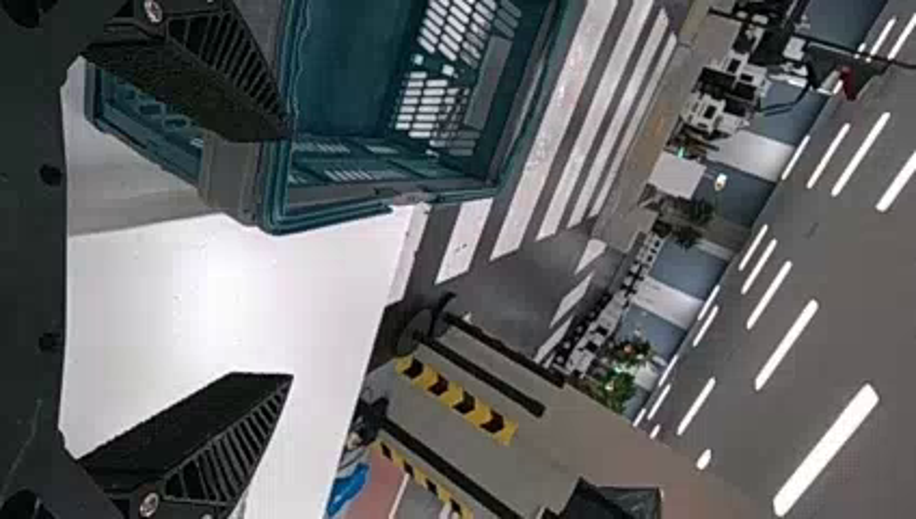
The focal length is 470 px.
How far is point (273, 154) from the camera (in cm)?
21.9
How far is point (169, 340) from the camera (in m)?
0.418
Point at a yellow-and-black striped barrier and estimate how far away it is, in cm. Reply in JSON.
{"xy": [424, 377], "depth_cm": 276.6}
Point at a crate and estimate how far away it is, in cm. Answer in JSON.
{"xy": [418, 78], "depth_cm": 49.7}
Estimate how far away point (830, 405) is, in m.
3.764
